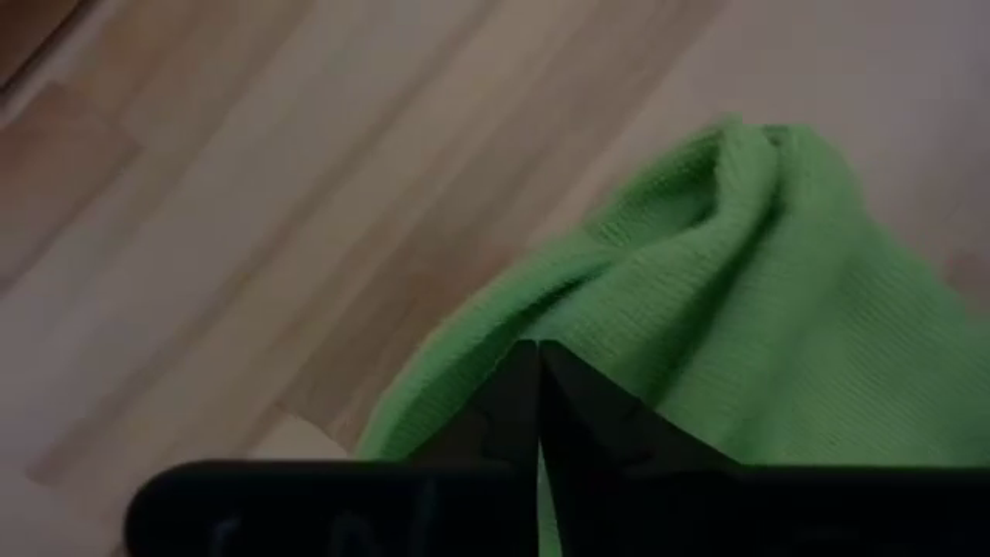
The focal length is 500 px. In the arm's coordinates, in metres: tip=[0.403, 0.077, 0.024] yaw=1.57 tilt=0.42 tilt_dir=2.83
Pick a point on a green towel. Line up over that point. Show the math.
Green towel: at (621, 334)
Spot straight below the gripper: (520, 357)
Error right in the image ~ 0.019 m
Error up in the image ~ 0.007 m
Image right, in the arm's axes = (cos(yaw), sin(yaw)) = (cos(1.57), sin(1.57)) = (0.001, 1.000)
Image up, in the arm's axes = (-sin(yaw), cos(yaw)) = (-1.000, 0.001)
Move = error right * image right + error up * image up = 0.019 * (0.001, 1.000) + 0.007 * (-1.000, 0.001) = (-0.007, 0.019) m
Target = tip + move = (0.403, 0.077) + (-0.007, 0.019) = (0.396, 0.096) m
Distance to move = sqrt((-0.007)**2 + 0.019**2) = 0.02025 m
Lined up to begin with (within 0.02 m)? 0.02025 >= 0.02, so no
